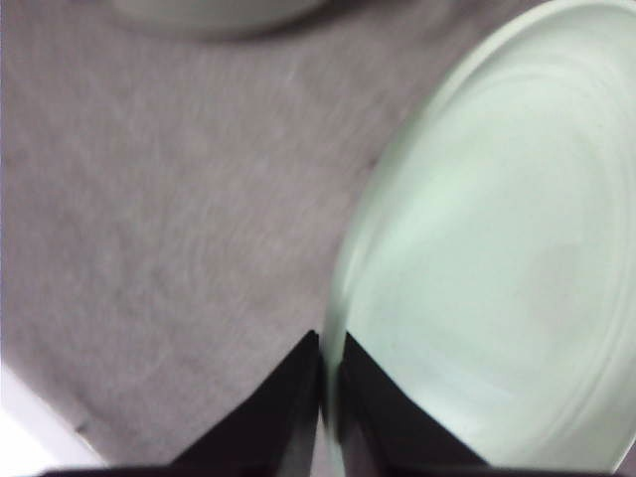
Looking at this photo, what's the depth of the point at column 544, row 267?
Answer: Estimated at 16.4cm.
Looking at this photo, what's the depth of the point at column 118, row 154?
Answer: Estimated at 26.1cm.
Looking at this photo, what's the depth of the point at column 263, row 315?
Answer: Estimated at 29.2cm.
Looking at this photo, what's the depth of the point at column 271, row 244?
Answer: Estimated at 28.6cm.
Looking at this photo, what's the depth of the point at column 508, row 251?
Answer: Estimated at 15.6cm.
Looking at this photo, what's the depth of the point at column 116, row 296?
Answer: Estimated at 26.9cm.
